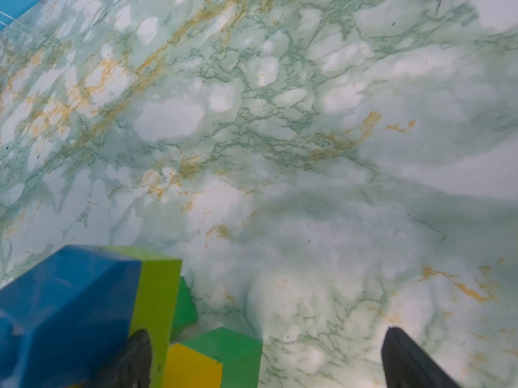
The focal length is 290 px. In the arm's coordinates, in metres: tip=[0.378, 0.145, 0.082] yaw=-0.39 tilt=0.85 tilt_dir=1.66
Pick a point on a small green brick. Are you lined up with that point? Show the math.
Small green brick: pixel (244, 363)
Going straight down, the gripper lands at: (320, 316)
Error right in the image: about -0.038 m
Error up in the image: about -0.022 m
Image right, in the arm's axes = (cos(yaw), sin(yaw)) = (cos(-0.39), sin(-0.39)) = (0.925, -0.380)
Image up, in the arm's axes = (-sin(yaw), cos(yaw)) = (0.380, 0.925)
Move = error right * image right + error up * image up = -0.038 * (0.925, -0.380) + (-0.022) * (0.380, 0.925) = (-0.044, -0.006) m
New position = tip + move = (0.378, 0.145) + (-0.044, -0.006) = (0.334, 0.139) m
Distance to move = sqrt((-0.044)^2 + (-0.006)^2) = 0.044 m
Lined up (within 0.02 m)? 0.044 >= 0.02, so no
